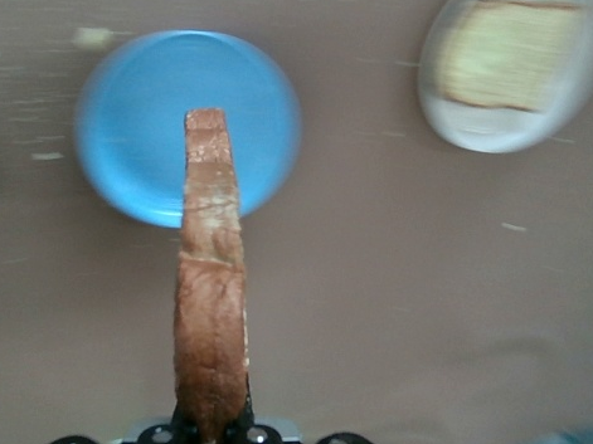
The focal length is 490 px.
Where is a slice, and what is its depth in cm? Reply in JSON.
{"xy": [502, 53], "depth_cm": 49.8}
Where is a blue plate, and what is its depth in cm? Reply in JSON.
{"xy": [166, 74], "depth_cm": 44.9}
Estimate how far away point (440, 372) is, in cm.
75.1
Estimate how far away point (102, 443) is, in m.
0.662
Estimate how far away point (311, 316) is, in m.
0.638
